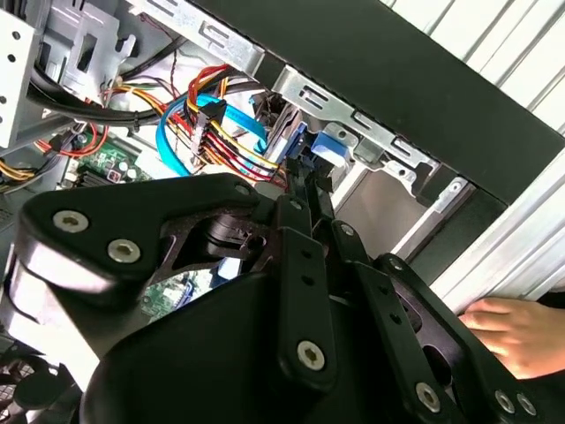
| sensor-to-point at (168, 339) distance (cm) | 6.2 |
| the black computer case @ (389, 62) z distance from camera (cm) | 13.6 |
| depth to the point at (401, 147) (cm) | 15.6 |
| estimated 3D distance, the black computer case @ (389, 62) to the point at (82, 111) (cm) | 20.2 |
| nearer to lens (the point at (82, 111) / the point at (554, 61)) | point at (82, 111) |
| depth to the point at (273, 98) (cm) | 27.9 |
